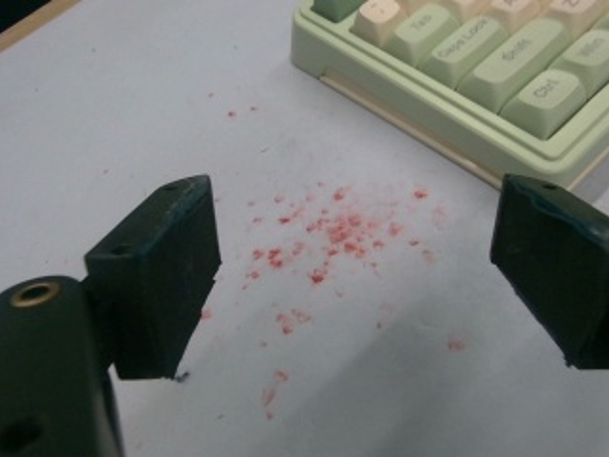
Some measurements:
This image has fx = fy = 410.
how far away is the point at x=59, y=237 from the camera in this shot
a: 0.11 m b: 0.20 m
-> b
The point at x=339, y=353 is how far from the point at x=59, y=237?
a: 0.15 m b: 0.25 m
-> a
Is the point at x=339, y=353 located more distant from the camera compared to the point at x=273, y=231?
a: Yes b: No
-> b
Can you tell me which is farther away, the point at x=311, y=433 or the point at x=94, y=103?
a: the point at x=311, y=433 b: the point at x=94, y=103
-> b
